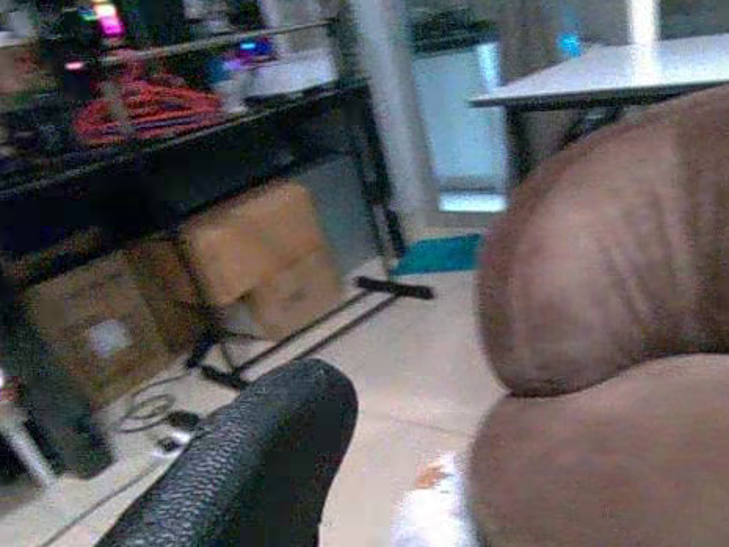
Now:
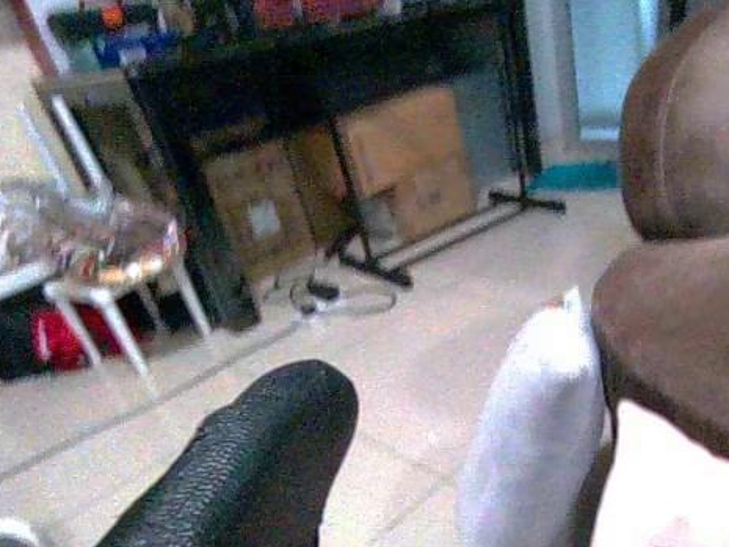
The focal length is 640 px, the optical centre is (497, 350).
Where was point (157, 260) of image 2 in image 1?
out of view
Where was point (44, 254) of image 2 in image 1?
out of view
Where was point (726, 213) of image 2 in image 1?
[586, 367]
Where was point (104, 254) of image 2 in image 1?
out of view
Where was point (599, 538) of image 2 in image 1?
out of view
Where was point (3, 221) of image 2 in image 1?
out of view
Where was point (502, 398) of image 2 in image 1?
out of view
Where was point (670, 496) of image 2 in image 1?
out of view
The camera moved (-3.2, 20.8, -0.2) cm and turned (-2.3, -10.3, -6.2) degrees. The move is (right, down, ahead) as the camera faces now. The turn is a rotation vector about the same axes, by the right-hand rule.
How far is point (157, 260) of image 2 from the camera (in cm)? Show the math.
Match in image 1: out of view, so can't triangulate
Depth by eye ≈ 159.7 cm
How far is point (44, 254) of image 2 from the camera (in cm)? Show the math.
Match in image 1: out of view, so can't triangulate
Depth by eye ≈ 154.9 cm
